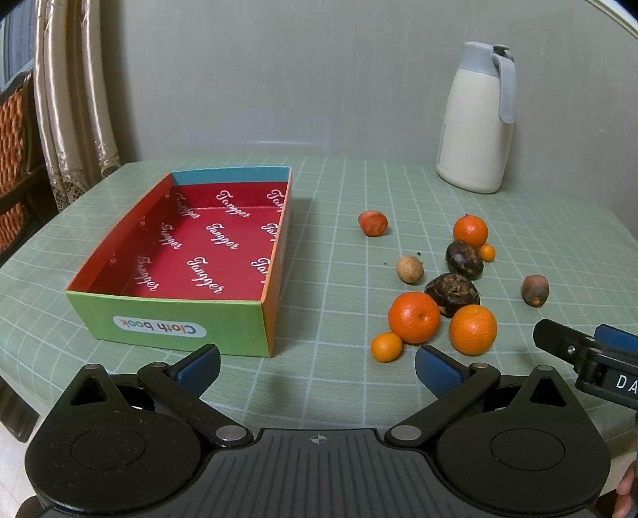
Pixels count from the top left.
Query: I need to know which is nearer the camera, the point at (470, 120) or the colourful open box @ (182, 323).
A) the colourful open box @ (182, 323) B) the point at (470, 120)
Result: A
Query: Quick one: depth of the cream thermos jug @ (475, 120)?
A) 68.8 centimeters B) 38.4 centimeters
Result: B
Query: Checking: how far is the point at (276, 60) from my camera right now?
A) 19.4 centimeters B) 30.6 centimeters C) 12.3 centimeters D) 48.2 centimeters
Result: D
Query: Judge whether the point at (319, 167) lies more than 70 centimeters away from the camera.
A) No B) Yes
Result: A
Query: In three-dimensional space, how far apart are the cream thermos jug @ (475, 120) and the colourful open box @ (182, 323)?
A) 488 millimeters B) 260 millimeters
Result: A
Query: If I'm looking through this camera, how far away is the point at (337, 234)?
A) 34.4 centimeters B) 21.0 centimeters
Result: A
